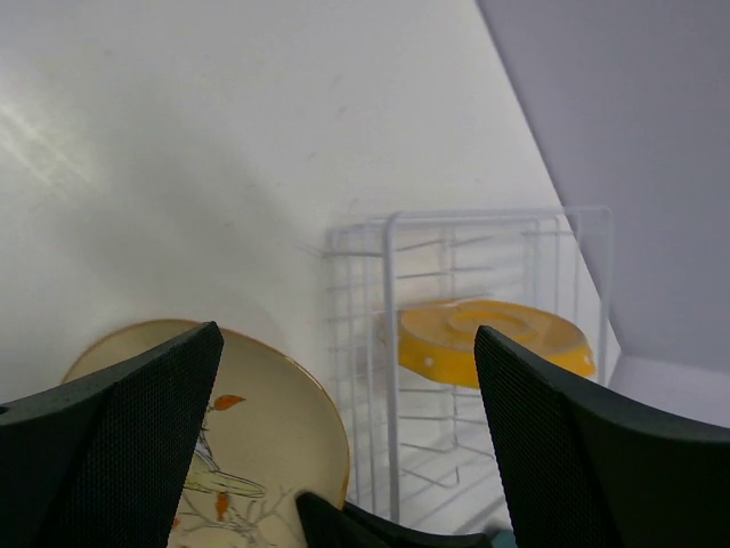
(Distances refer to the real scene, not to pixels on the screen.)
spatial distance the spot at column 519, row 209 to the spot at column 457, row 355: 0.35 m
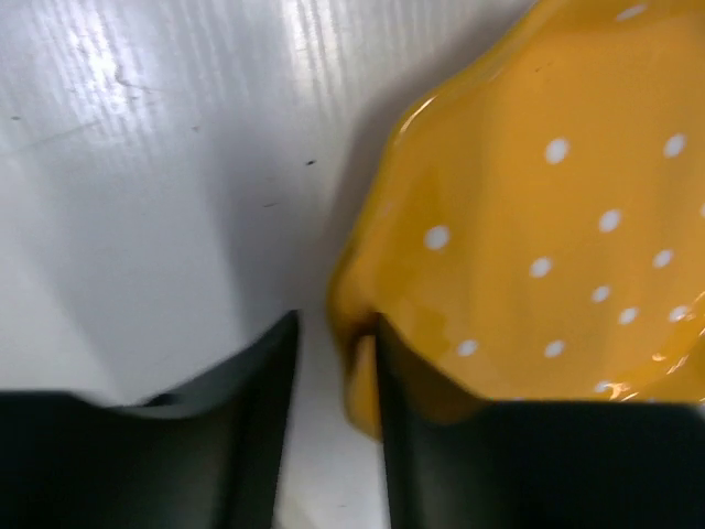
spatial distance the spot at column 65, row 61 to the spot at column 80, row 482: 0.11 m
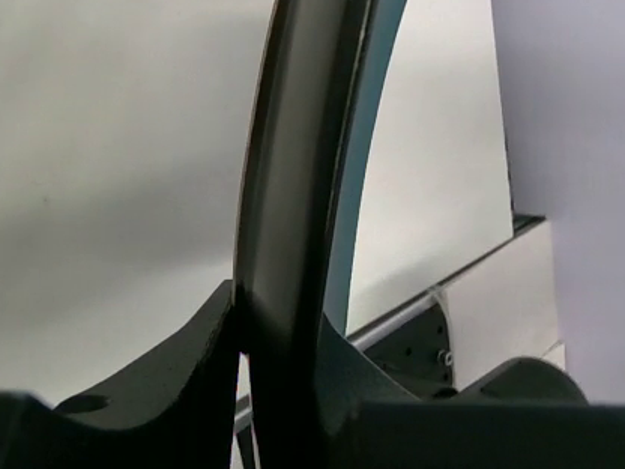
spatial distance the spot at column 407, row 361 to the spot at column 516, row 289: 0.17 m
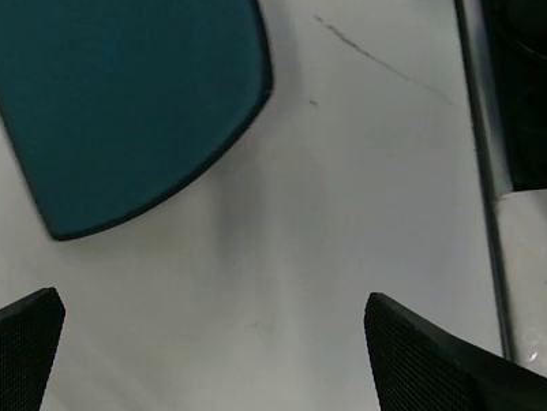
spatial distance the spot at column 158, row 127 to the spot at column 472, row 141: 0.18 m
